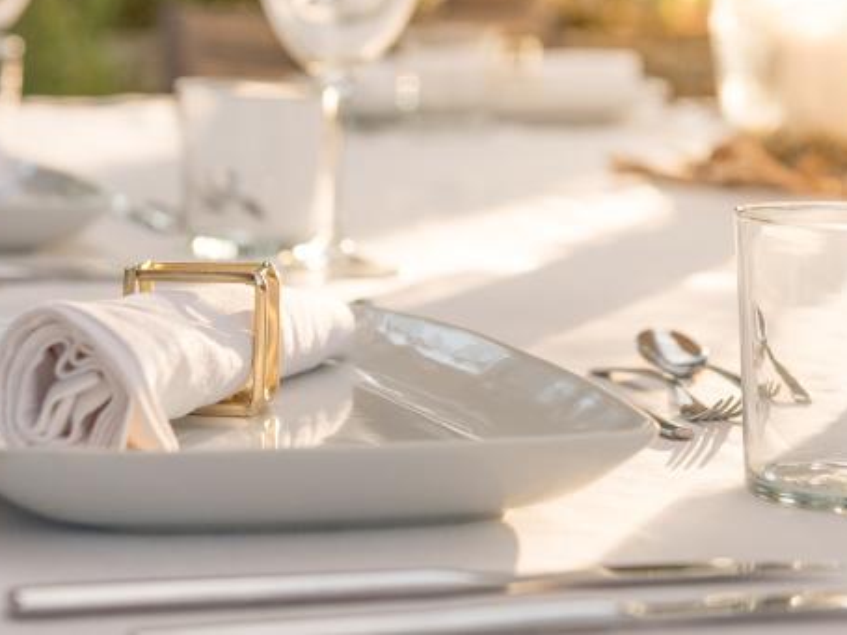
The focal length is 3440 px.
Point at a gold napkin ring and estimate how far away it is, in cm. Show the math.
Location: (263, 321)
Endpoints: (188, 261), (276, 391)
Size in pixels = sqrt((276 - 188)**2 + (391 - 261)**2) = 157 px
True size ~ 4.9 cm
Distance = focal length * true size / size in pixels = 3440 * 4.9 / 157 = 107.4 cm
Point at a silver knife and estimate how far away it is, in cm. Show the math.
Location: (371, 587)
Endpoints: (8, 604), (834, 565)
Size in pixels = sqrt((834 - 8)**2 + (604 - 565)**2) = 827 px
True size ~ 20.9 cm
Distance = focal length * true size / size in pixels = 3440 * 20.9 / 827 = 86.9 cm
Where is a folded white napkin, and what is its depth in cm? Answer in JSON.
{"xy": [144, 362], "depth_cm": 97.4}
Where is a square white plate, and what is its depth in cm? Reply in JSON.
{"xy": [291, 455], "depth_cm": 91.1}
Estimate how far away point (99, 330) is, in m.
0.976
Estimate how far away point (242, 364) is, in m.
1.051
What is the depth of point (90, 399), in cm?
97.7
